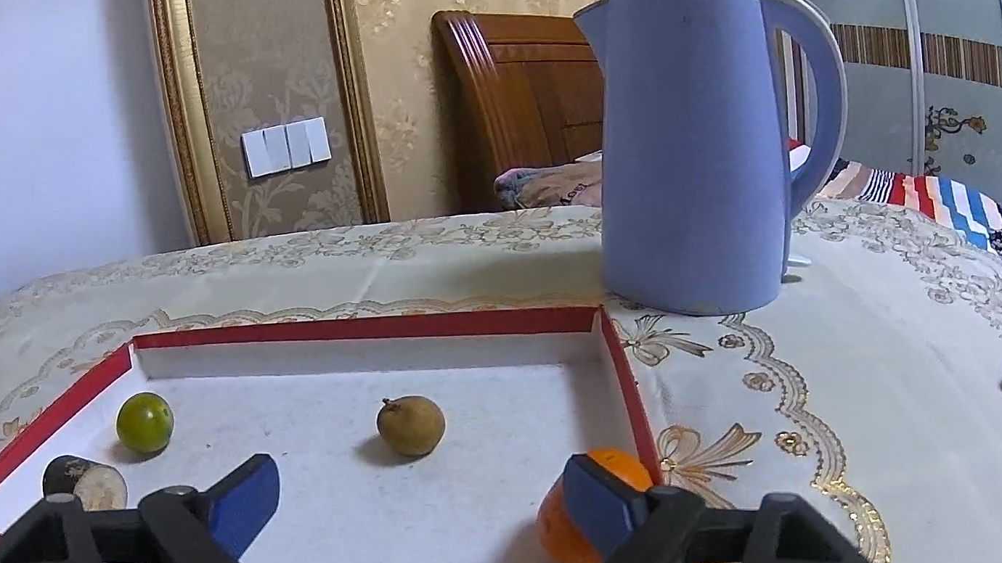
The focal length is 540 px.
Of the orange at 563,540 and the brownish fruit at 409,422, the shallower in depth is the orange.
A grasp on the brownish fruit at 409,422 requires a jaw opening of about 31 mm.
